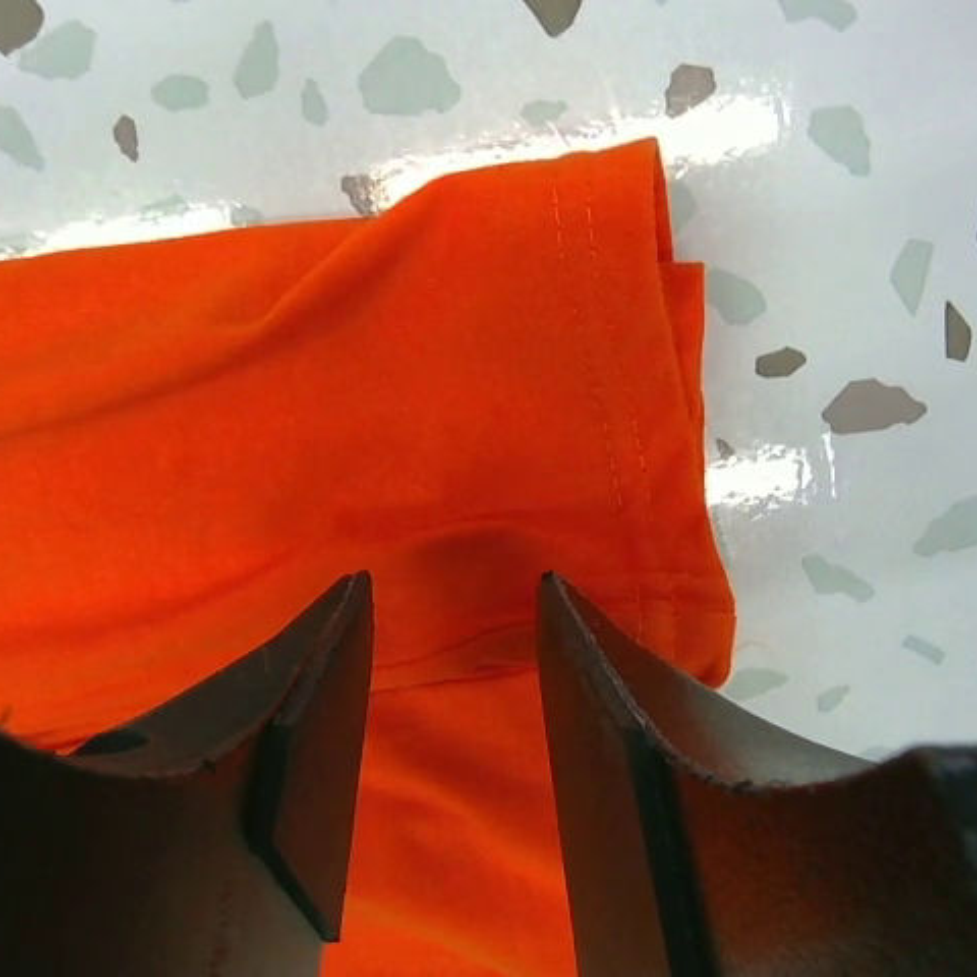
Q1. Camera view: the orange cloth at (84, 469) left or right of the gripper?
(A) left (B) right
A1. A

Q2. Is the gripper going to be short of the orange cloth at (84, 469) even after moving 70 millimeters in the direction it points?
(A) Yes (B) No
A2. B

